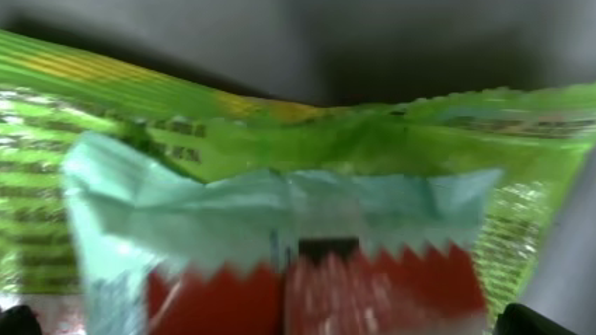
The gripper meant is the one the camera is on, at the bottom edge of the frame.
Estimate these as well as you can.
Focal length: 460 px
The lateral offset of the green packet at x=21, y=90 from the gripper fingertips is 5 centimetres left.
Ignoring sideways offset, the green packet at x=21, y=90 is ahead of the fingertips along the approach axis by 1 centimetre.
